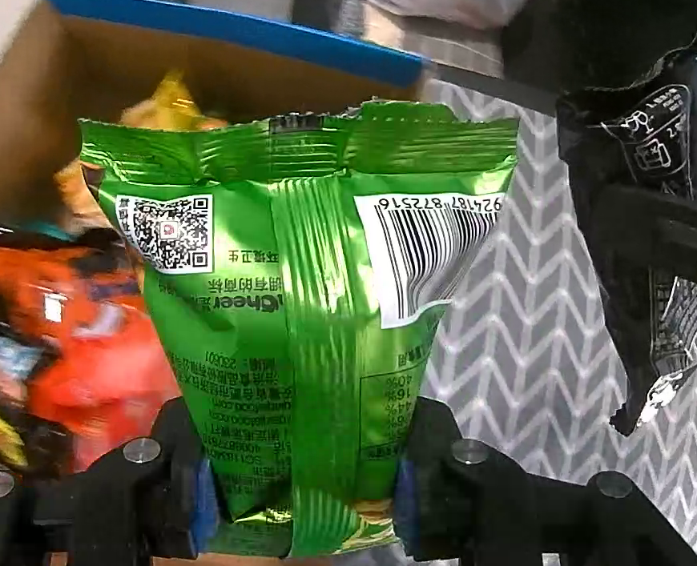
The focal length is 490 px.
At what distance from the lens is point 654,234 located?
0.117 metres

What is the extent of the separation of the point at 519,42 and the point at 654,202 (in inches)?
24.82

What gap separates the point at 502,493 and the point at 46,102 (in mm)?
303

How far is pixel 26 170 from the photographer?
24.5cm

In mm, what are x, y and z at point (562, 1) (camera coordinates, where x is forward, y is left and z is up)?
(656, -363, 446)

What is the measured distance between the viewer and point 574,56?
634 millimetres

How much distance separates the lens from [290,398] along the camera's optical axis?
79 mm

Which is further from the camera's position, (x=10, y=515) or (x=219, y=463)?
(x=219, y=463)

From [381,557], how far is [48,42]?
0.376 meters

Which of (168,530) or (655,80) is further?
(655,80)

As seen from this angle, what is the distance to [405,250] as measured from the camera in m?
0.075

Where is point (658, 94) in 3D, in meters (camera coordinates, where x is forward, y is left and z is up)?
(0.131, -0.105, 0.058)

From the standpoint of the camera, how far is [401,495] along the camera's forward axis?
0.086 metres

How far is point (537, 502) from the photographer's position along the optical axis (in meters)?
0.077

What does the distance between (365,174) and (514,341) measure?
270 millimetres

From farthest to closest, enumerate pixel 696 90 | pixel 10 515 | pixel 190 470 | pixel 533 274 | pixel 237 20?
pixel 533 274 → pixel 237 20 → pixel 696 90 → pixel 190 470 → pixel 10 515

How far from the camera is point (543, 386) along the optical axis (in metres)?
0.317

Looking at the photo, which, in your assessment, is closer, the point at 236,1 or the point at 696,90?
the point at 696,90

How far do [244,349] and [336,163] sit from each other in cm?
3.3

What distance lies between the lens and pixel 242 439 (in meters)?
0.083

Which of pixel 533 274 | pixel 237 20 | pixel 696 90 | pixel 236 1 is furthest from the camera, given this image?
pixel 236 1

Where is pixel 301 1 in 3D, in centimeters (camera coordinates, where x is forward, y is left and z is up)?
(60.4, 5.9, 39.1)

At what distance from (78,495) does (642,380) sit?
181 millimetres
